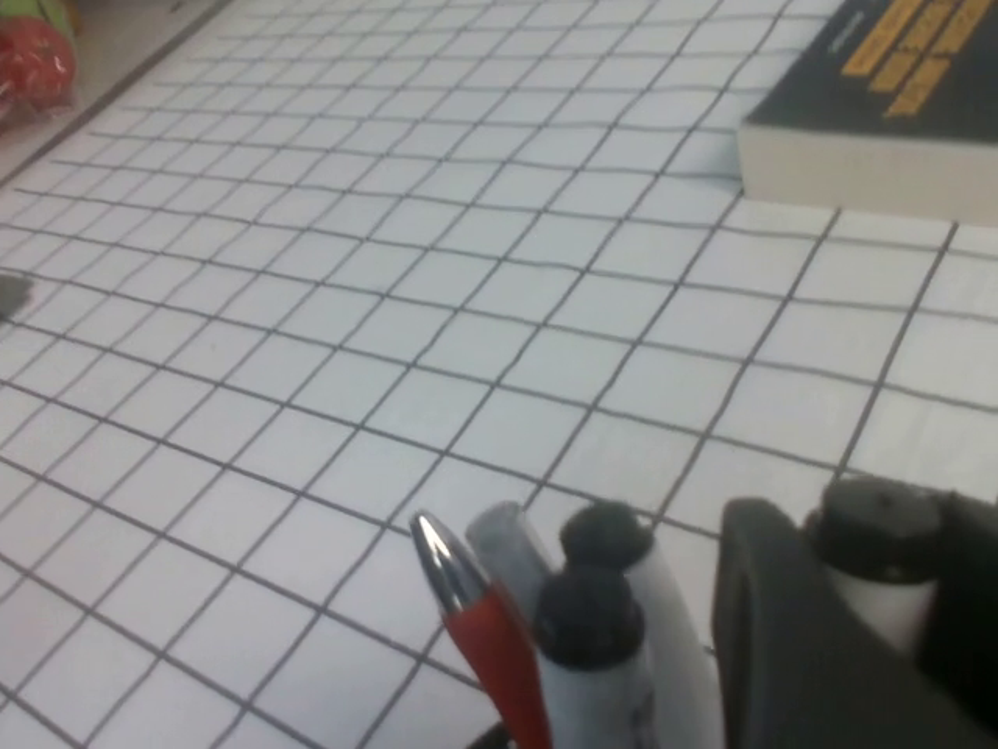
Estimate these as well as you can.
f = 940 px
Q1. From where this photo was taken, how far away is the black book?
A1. Roughly 40.5 centimeters from the viewpoint.

